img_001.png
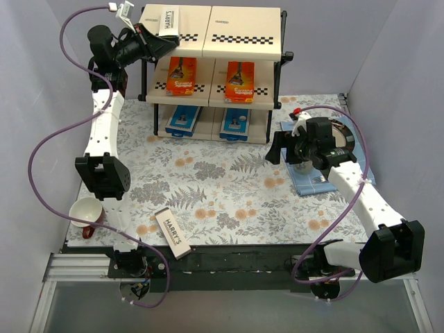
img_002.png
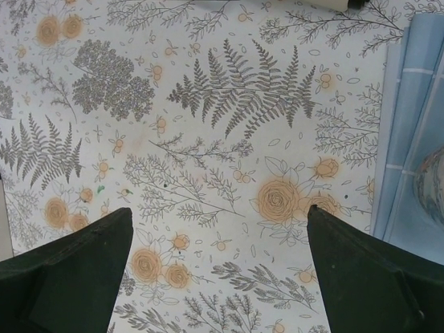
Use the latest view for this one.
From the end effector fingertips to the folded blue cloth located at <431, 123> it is 21.7 cm.
